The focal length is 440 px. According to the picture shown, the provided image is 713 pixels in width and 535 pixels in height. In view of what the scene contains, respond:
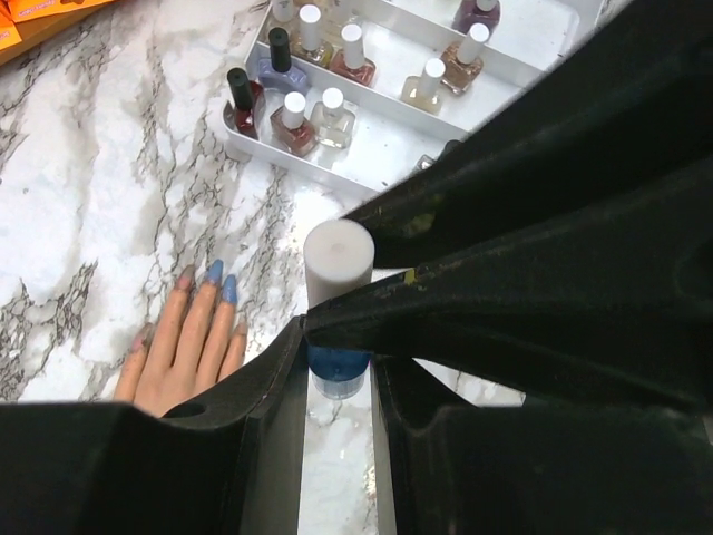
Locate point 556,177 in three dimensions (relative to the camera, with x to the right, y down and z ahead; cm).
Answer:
(3.5, -1.7, 7.6)

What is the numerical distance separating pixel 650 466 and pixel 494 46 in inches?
17.75

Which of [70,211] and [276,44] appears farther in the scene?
[70,211]

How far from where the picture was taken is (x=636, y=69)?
0.202 feet

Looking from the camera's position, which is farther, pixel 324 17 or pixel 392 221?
pixel 324 17

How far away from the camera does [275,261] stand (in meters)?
0.367

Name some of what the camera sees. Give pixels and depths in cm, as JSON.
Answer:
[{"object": "white cap", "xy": [341, 262], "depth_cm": 8.7}, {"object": "blue polish bottle", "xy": [337, 367], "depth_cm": 12.5}]

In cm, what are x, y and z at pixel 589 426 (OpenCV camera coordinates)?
(1.8, 1.2, 3.3)

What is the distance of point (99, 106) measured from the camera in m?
0.363

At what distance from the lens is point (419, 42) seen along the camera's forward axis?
398mm

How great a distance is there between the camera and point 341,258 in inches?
3.44

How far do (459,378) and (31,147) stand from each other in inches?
15.94

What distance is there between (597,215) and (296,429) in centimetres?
8.6

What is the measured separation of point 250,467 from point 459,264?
4.7 cm

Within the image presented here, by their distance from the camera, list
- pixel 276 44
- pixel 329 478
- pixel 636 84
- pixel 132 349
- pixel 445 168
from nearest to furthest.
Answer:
1. pixel 636 84
2. pixel 445 168
3. pixel 276 44
4. pixel 132 349
5. pixel 329 478

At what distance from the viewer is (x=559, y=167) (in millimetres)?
74

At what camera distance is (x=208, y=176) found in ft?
1.205

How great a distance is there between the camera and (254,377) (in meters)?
0.093
